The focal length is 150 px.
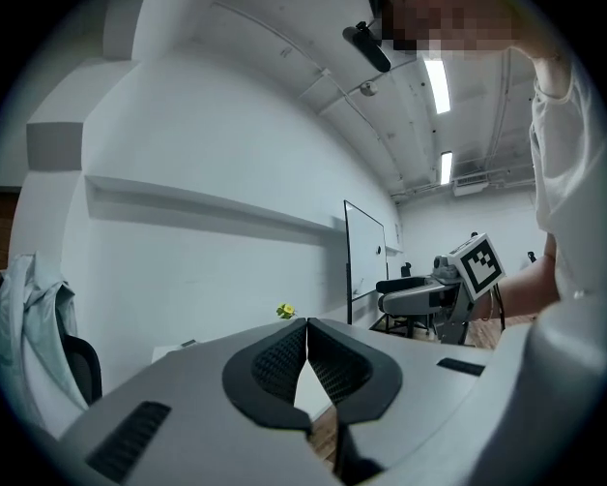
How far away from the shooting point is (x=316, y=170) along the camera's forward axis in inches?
52.11

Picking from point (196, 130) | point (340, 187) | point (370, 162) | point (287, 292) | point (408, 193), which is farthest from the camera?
point (408, 193)

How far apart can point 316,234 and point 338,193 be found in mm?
568

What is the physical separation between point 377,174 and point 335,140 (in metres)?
1.802

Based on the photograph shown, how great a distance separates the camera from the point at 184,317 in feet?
1.938

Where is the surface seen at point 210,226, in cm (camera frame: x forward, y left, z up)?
(76.5, 54.4, 9.8)

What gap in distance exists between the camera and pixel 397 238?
3617mm

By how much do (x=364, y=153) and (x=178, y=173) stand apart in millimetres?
2981

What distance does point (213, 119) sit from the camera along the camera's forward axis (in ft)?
2.168

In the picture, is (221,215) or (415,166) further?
(415,166)

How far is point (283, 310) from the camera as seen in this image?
776mm

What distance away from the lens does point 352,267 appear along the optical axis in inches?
46.57

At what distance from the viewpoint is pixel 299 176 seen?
1130 millimetres

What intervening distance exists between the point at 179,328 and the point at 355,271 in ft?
4.225

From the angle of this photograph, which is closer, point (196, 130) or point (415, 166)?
point (196, 130)

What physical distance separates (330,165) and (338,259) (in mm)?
1094

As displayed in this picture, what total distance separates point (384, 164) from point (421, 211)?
2400 millimetres

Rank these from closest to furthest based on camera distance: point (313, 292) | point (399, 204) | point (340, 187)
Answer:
point (313, 292)
point (340, 187)
point (399, 204)

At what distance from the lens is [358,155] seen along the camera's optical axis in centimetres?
240.4

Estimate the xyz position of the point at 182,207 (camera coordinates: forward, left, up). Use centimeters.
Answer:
(66.1, 67.2, 19.5)

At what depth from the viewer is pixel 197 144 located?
0.600m

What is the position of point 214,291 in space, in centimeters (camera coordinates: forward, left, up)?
(72.8, 50.5, -27.6)
